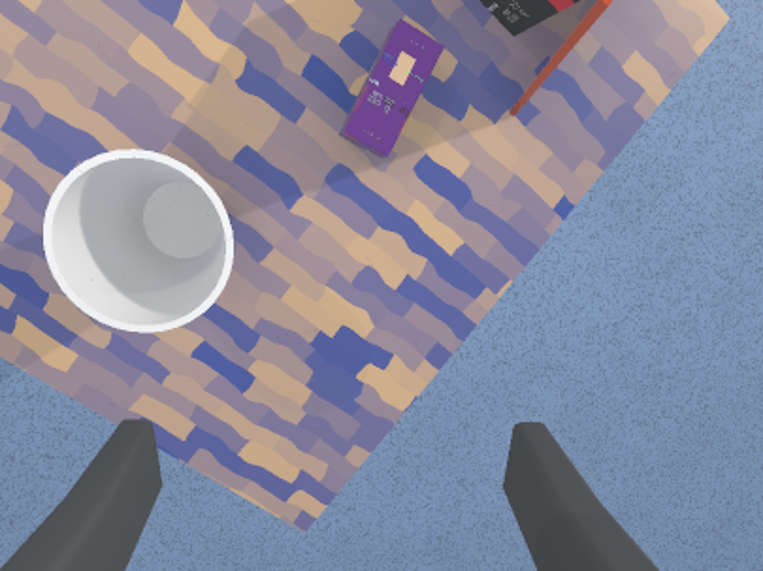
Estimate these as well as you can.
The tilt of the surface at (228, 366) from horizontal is 0°.
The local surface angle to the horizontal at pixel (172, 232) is 0°.
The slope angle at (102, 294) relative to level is 84°.
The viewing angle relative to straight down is 17°.
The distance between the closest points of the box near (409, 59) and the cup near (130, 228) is 7.4 centimeters.
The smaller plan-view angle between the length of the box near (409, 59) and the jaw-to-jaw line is 63°.
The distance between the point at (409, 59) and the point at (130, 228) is 17.1 centimeters.
